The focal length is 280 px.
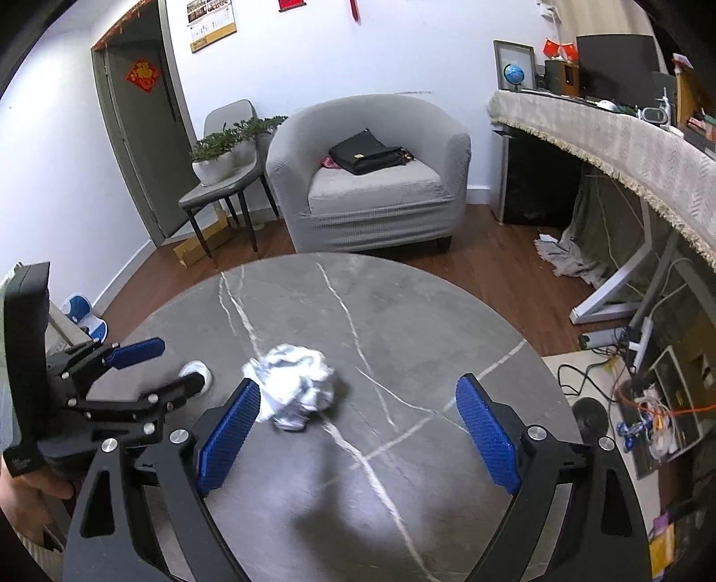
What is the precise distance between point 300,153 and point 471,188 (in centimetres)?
101.9

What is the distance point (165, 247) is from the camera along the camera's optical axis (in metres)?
1.873

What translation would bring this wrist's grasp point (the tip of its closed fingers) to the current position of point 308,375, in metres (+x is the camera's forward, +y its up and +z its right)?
(0.027, -0.007, -0.030)

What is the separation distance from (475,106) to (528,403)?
4.965ft

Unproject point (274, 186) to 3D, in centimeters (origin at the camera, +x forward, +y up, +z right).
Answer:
(84.4, 39.1, -27.8)

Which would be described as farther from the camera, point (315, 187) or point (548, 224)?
point (548, 224)

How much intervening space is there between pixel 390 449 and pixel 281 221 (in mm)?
1699

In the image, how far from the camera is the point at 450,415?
0.158 metres

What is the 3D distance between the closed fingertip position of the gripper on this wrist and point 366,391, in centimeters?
5.9

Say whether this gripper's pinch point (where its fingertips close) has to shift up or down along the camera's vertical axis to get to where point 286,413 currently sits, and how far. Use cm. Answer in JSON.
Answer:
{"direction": "down", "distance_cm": 3.3}

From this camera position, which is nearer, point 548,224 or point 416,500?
point 416,500

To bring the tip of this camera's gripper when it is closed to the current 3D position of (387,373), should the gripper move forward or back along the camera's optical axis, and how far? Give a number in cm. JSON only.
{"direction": "forward", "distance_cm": 6.1}

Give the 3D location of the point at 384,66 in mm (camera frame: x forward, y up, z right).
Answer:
(996, 1172, 134)

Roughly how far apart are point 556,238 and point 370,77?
1254mm

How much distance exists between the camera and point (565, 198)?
3.453 feet

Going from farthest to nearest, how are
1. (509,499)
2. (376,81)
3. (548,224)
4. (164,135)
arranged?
1. (164,135)
2. (548,224)
3. (376,81)
4. (509,499)

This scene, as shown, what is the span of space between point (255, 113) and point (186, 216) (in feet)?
4.908

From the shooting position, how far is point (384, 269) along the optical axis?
0.909ft

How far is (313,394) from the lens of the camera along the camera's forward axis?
15.2 cm

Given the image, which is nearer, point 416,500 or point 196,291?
point 416,500

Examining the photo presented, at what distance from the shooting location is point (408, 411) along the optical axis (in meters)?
0.166

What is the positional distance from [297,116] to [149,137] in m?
1.726

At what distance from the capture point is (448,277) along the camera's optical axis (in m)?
1.029

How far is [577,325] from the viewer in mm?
745

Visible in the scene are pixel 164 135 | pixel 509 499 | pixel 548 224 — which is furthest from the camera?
pixel 164 135

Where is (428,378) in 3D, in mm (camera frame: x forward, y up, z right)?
(181, -53, 50)

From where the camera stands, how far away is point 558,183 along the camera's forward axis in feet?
3.321
